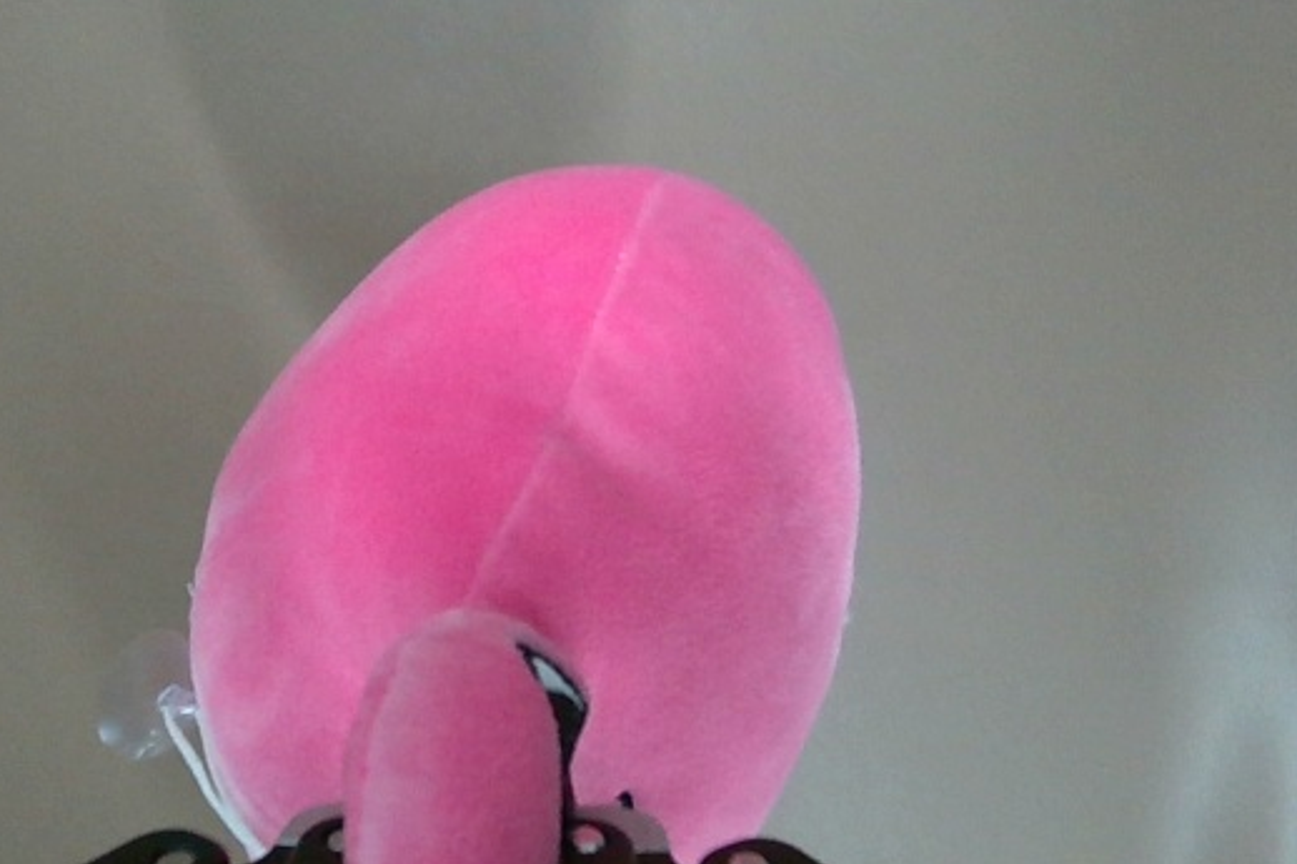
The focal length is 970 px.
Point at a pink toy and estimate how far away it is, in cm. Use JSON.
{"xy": [562, 434], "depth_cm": 18.7}
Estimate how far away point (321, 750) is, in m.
0.171
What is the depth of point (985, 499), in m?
0.425
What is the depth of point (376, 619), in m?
0.174
